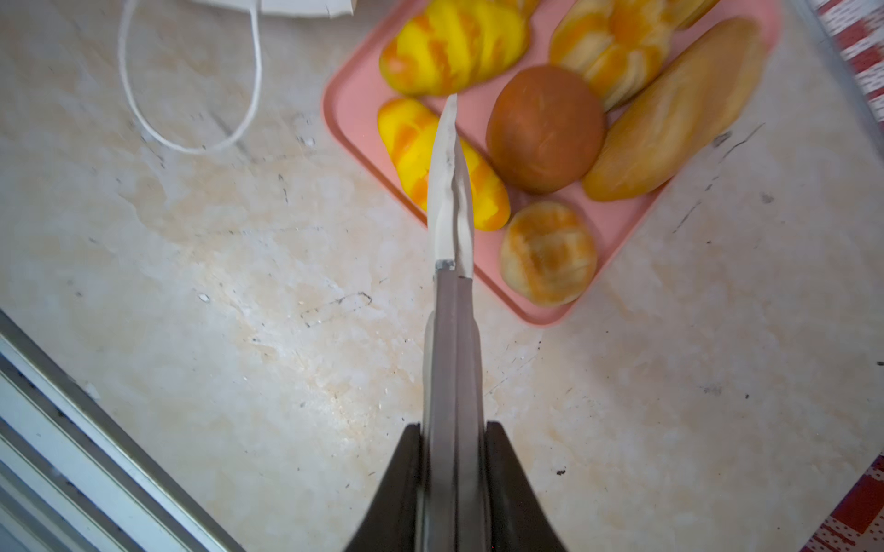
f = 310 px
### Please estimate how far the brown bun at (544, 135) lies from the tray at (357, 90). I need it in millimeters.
154 mm.

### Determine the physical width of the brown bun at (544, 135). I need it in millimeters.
90 mm.

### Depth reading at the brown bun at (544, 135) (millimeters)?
229 mm.

